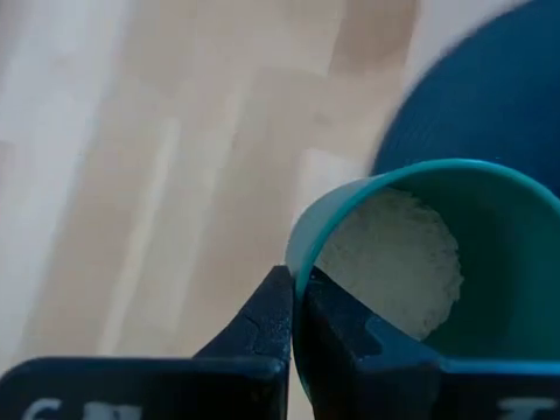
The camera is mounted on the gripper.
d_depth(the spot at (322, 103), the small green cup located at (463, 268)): 0.111 metres
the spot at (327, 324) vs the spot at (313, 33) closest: The spot at (327, 324)
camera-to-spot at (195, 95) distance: 0.252 metres
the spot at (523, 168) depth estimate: 0.248 metres
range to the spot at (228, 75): 0.254 metres
